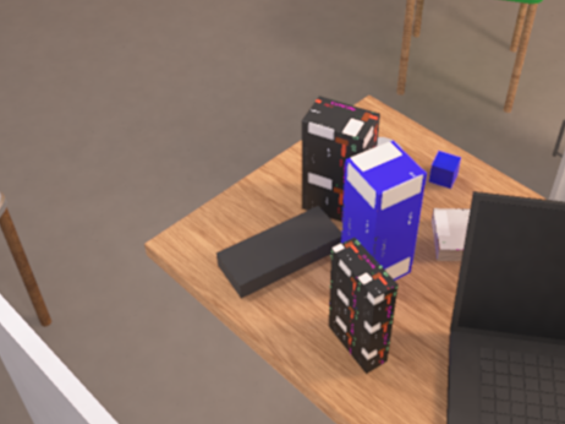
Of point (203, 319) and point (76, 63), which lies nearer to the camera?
Point (203, 319), I think.
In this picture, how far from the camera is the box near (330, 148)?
Roughly 1071 mm from the viewpoint.
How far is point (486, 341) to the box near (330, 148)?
Roughly 341 mm in a straight line.
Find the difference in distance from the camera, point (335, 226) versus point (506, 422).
Roughly 203 mm farther from the camera.
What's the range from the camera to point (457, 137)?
2469 mm from the camera.
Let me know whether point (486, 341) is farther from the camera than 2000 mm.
No.
